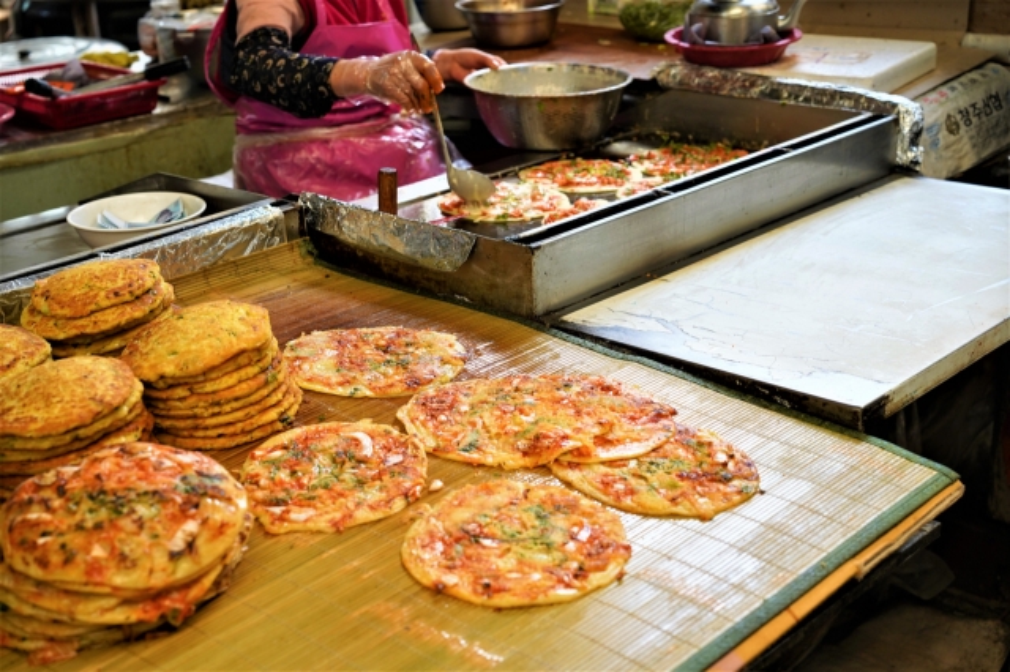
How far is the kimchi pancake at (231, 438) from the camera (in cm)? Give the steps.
Opposite edges: (154, 436), (298, 410)
Actual span ≈ 33.4 cm
Span in pixels = √((298 - 154)² + (436 - 410)²) = 146 px
Focal length ≈ 1050 px
Distance = focal length · actual span / span in pixels = 1050 · 33.4 / 146 = 240.2 cm
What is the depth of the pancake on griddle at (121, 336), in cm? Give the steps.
Opposite edges: (52, 352), (170, 310)
Actual span ≈ 30.4 cm
Span in pixels = √((170 - 52)² + (352 - 310)²) = 125 px
Distance = focal length · actual span / span in pixels = 1050 · 30.4 / 125 = 255.4 cm
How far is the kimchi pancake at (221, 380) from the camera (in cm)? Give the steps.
Opposite edges: (147, 396), (280, 361)
Actual span ≈ 30.5 cm
Span in pixels = √((280 - 147)² + (396 - 361)²) = 138 px
Distance = focal length · actual span / span in pixels = 1050 · 30.5 / 138 = 232.1 cm
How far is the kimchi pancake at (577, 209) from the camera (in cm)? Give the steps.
Opposite edges: (541, 221), (606, 200)
Actual span ≈ 24.2 cm
Span in pixels = √((606 - 541)² + (221 - 200)²) = 68 px
Distance = focal length · actual span / span in pixels = 1050 · 24.2 / 68 = 373.7 cm
